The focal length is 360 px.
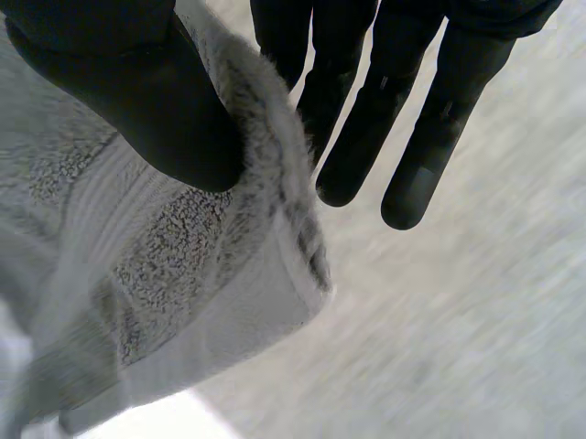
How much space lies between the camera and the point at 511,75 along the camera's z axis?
1.710 feet

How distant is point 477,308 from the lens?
533mm

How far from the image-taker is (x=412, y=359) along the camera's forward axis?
0.54 meters

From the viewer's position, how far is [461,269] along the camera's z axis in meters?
0.53

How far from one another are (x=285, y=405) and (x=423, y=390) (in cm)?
20.9

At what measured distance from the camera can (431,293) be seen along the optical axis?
53.1 cm

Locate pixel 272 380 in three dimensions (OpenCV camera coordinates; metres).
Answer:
(-0.026, 0.242, 0.531)

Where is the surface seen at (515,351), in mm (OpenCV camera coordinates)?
(340, 203, 537)

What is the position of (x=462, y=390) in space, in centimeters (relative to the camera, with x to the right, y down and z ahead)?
(26.1, 26.3, 53.9)

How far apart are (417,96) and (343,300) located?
1.032 ft

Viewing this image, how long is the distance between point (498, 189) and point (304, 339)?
36.2cm

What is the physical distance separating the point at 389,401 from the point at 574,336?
0.970 ft

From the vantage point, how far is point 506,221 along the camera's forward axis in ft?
1.74

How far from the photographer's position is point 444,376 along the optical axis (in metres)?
0.54

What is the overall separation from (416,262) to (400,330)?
0.339 ft

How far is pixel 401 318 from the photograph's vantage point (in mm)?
532

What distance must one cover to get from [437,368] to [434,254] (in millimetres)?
171

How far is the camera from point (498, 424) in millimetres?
541
